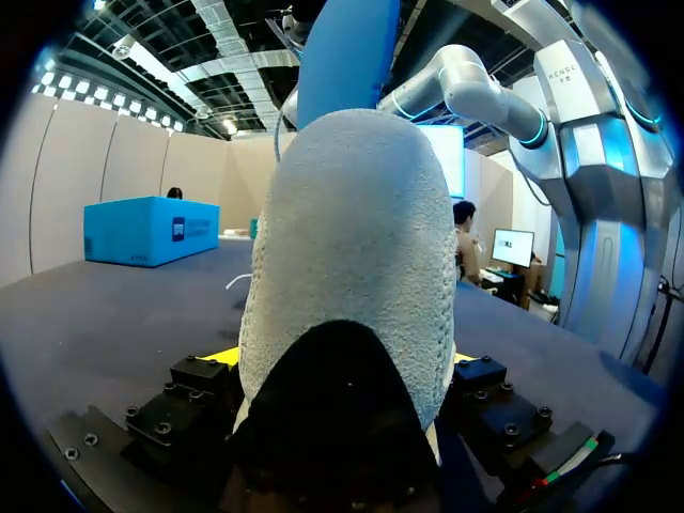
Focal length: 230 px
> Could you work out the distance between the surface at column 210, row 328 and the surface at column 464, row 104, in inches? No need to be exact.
22 in
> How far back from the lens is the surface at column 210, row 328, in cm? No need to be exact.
17 cm
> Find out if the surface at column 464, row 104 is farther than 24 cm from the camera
Yes
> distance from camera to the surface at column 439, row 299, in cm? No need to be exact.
6 cm
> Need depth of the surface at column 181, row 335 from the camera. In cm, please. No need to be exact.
15 cm
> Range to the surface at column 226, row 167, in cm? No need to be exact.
231 cm
